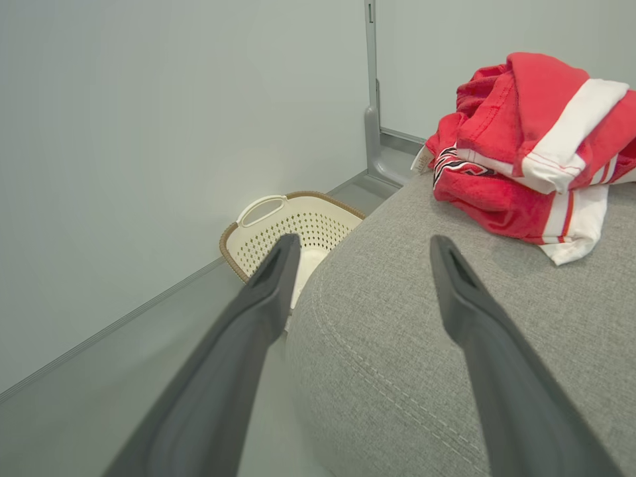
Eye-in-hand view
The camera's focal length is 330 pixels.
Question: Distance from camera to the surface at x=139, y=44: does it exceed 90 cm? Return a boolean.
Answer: false

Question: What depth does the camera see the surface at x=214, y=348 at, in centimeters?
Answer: 6.9 cm

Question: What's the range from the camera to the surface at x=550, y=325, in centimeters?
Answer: 17.8 cm

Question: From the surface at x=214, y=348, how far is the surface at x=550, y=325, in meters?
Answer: 0.195 m

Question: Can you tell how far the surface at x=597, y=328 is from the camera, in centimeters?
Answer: 16.9 cm

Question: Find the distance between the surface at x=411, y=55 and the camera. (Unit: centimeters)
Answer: 85.9 cm

